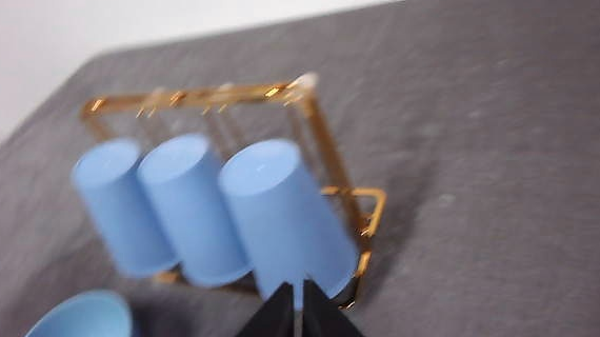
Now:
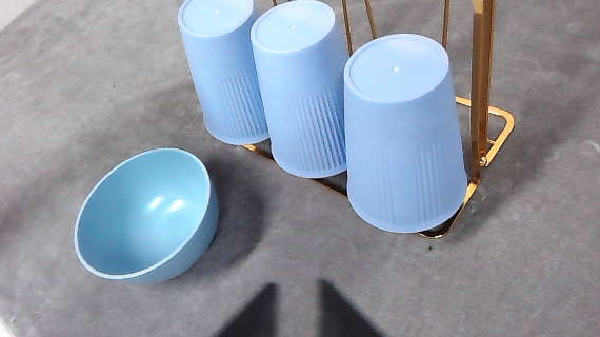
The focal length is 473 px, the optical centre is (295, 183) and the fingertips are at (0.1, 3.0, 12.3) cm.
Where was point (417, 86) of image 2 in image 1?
[279, 173]
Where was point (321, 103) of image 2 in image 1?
[214, 214]
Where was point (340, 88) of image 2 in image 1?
[228, 198]
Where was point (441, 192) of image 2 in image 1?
[332, 261]
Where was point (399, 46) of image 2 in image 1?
[260, 151]
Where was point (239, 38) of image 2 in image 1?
[131, 180]
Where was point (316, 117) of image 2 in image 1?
[213, 226]
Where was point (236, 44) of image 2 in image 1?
[129, 186]
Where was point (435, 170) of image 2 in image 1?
[318, 239]
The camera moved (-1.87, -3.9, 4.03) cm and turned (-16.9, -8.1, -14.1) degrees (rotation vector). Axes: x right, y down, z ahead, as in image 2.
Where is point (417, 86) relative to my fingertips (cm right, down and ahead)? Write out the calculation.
Match in image 1: (279, 173)
Lens distortion: small
Without the rotation = (279, 173) rotated by (16.9, 8.1, 14.1) degrees = (368, 34)
Parallax in y = 34 − 86 = -52 px
Pixels from centre = 34 − 183 = -149 px
Depth = (focal length × move down − pixels from centre × move ahead) / parallax = (473 × (-3.9) − (-149) × 4.03) / (-52) = (-1844.7 − (-600.47)) / (-52) = -1244.23 / (-52) = 23.9 cm
Right of the camera = (x − centre x) × depth / focal length = (417 − 295) × 23.9 / 473 = 6.2 cm
Down from the camera = (y − centre y) × depth / focal length = (86 − 183) × 23.9 / 473 = -4.9 cm
From the fingertips = (right, down, depth) − fingertips = (6.2, -4.9, 23.9) − (0.1, 3.0, 12.3) = (6.1, -7.9, 11.6) cm
Between the fingers? no
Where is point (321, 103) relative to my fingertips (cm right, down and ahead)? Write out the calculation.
Match in image 1: (214, 214)
Lens distortion: small
Without the rotation = (214, 214) rotated by (16.9, 8.1, 14.1) degrees = (292, 61)
Parallax in y = 61 − 103 = -42 px
Pixels from centre = 61 − 183 = -122 px
Depth = (focal length × move down − pixels from centre × move ahead) / parallax = (473 × (-3.9) − (-122) × 4.03) / (-42) = (-1844.7 − (-491.66)) / (-42) = -1353.04 / (-42) = 32.2 cm
Right of the camera = (x − centre x) × depth / focal length = (321 − 295) × 32.2 / 473 = 1.8 cm
Down from the camera = (y − centre y) × depth / focal length = (103 − 183) × 32.2 / 473 = -5.4 cm
From the fingertips = (right, down, depth) − fingertips = (1.8, -5.4, 32.2) − (0.1, 3.0, 12.3) = (1.7, -8.4, 19.9) cm
Between the fingers? no
